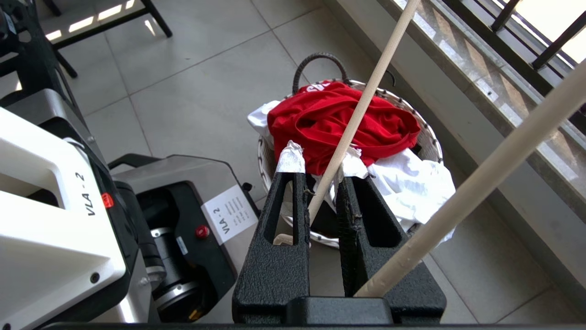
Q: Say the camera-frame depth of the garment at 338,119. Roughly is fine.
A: 22 inches
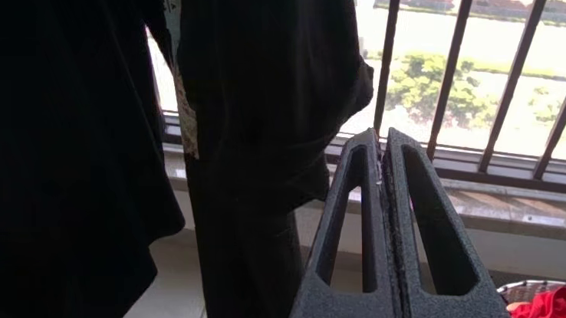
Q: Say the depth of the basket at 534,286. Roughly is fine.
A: 35 inches
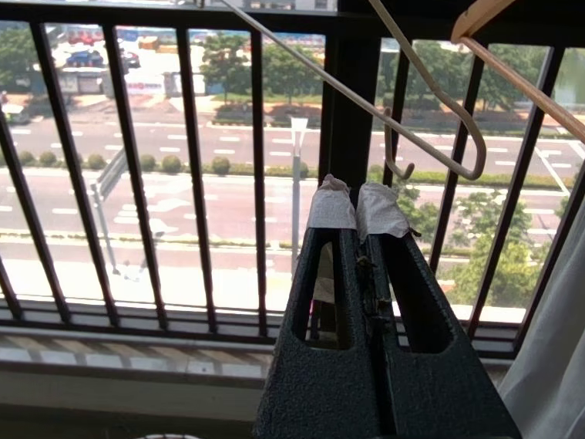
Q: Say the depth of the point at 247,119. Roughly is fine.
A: 38 inches
